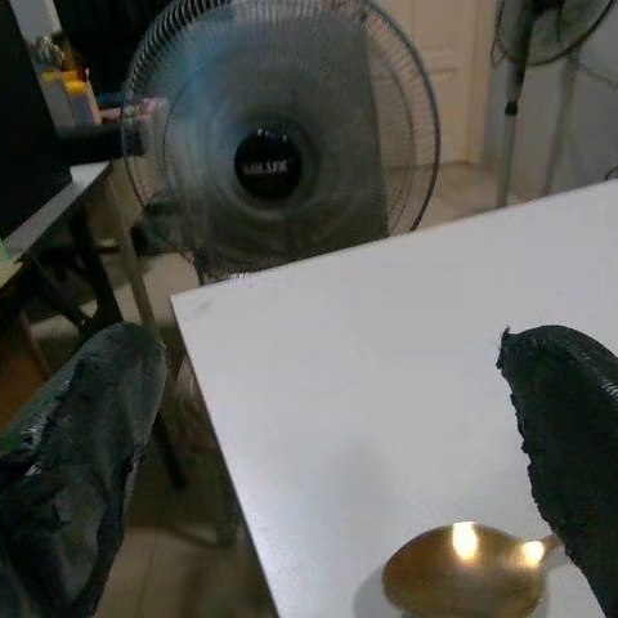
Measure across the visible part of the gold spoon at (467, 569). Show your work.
True size: about 5.9 cm
Endpoints: (383, 569), (542, 569)
Size in the image = 542 - 383 = 159 px
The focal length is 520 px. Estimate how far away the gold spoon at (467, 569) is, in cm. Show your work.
Depth = focal length * true size / size in the image = 520 * 5.9 / 159 = 19.3 cm
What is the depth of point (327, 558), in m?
0.22
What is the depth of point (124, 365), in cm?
8.5
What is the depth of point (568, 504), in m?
0.08
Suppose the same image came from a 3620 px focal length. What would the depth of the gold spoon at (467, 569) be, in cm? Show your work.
Depth = focal length * true size / size in the image = 3620 * 5.9 / 159 = 134.3 cm
